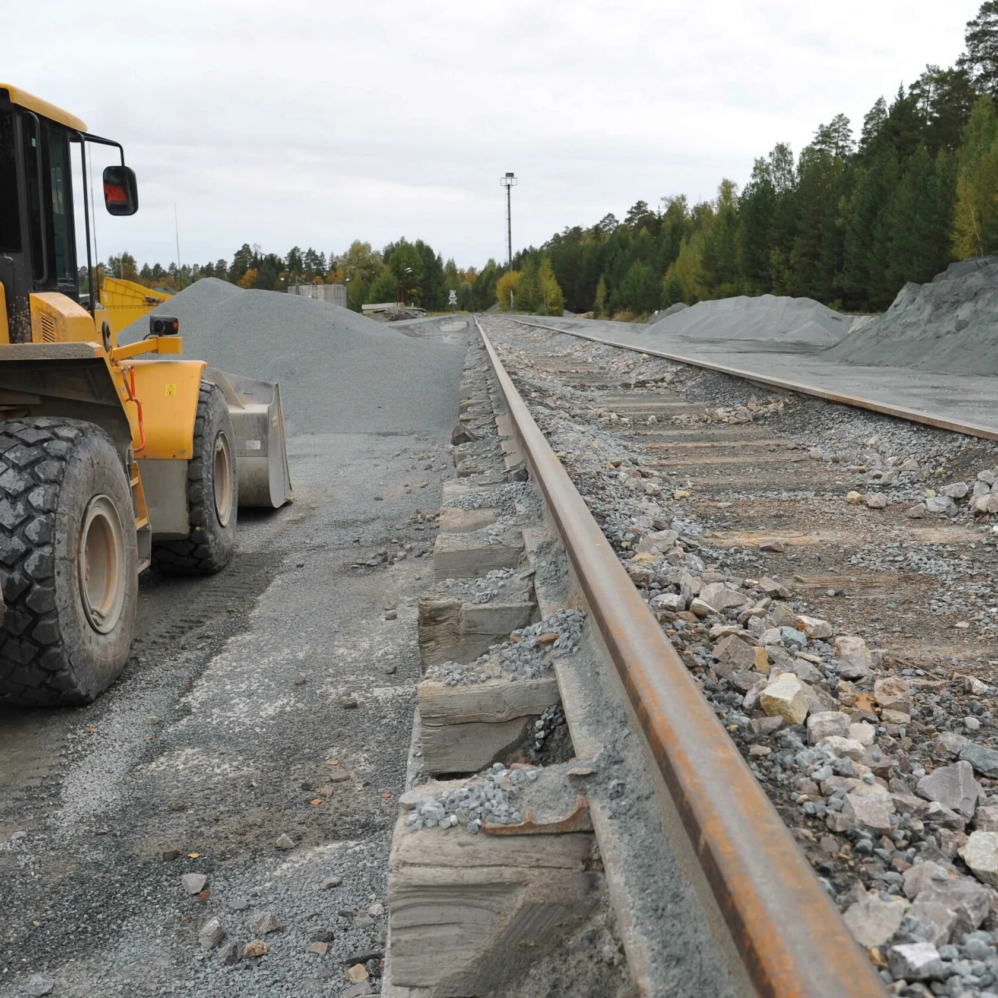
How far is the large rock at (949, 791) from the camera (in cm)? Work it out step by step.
Endpoints: (920, 778), (974, 813)
Physical span ≈ 14.5 cm
Span in the image = √((974 - 920)² + (813 - 778)²) = 64 px
Focal length ≈ 1200 px
Distance = focal length · physical span / span in the image = 1200 · 14.5 / 64 = 271.9 cm
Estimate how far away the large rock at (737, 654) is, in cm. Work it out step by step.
Endpoints: (713, 655), (768, 655)
Physical span ≈ 15.2 cm
Span in the image = 768 - 713 = 55 px
Distance = focal length · physical span / span in the image = 1200 · 15.2 / 55 = 331.6 cm
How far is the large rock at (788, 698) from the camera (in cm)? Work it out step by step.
Endpoints: (762, 689), (810, 708)
Physical span ≈ 12.5 cm
Span in the image = √((810 - 762)² + (708 - 689)²) = 52 px
Distance = focal length · physical span / span in the image = 1200 · 12.5 / 52 = 288.5 cm
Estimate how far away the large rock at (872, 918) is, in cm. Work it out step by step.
Endpoints: (842, 914), (904, 913)
Physical span ≈ 9.7 cm
Span in the image = √((904 - 842)² + (914 - 913)²) = 62 px
Distance = focal length · physical span / span in the image = 1200 · 9.7 / 62 = 187.7 cm
